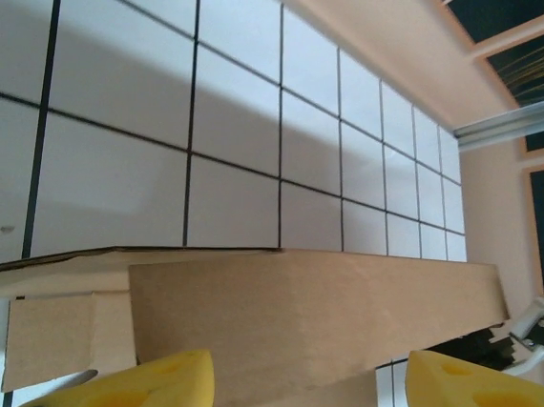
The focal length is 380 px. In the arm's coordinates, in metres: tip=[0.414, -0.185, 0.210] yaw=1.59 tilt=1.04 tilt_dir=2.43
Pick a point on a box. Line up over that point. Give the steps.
Box: at (298, 326)
Spot straight below the gripper: (233, 360)
Gap right in the image ≈ 0.027 m
Gap up in the image ≈ 0.009 m
Image right, in the arm's axes = (cos(yaw), sin(yaw)) = (cos(1.59), sin(1.59)) = (-0.019, 1.000)
Image up, in the arm's axes = (-sin(yaw), cos(yaw)) = (-1.000, -0.019)
Move = gap right · image right + gap up · image up = 0.027 · (-0.019, 1.000) + 0.009 · (-1.000, -0.019) = (-0.010, 0.027) m
New position = tip + move = (0.414, -0.185) + (-0.010, 0.027) = (0.404, -0.158) m
Distance to move = √((-0.010)² + 0.027²) = 0.029 m
Lined up before the move (within 0.02 m)? 0.029 ≥ 0.02, so no
